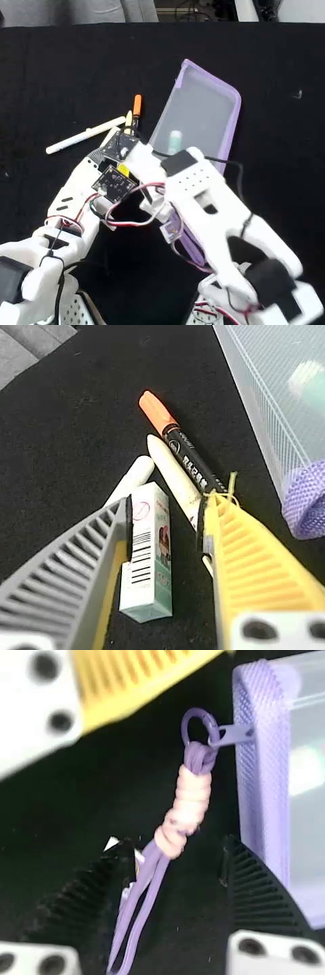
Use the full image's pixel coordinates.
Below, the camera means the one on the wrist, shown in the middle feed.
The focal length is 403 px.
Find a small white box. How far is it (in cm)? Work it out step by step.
Position in the image: (145, 567)
Opposite edges: (145, 484), (145, 621)
Size in pixels = 621 − 484 = 137 px
Real size ≈ 6.2 cm
Depth = focal length × real size / size in pixels = 403 × 6.2 / 137 = 18.2 cm
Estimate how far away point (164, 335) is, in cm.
32.8
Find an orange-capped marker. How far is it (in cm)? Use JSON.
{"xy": [182, 448], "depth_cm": 20.9}
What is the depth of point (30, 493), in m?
0.270
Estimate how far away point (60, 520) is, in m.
0.239
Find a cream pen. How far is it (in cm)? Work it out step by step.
Position in the image: (170, 471)
Opposite edges: (167, 485), (186, 473)
Size in pixels = √((186 − 167)² + (485 − 473)²) = 22 px
Real size ≈ 1.1 cm
Depth = focal length × real size / size in pixels = 403 × 1.1 / 22 = 20.2 cm
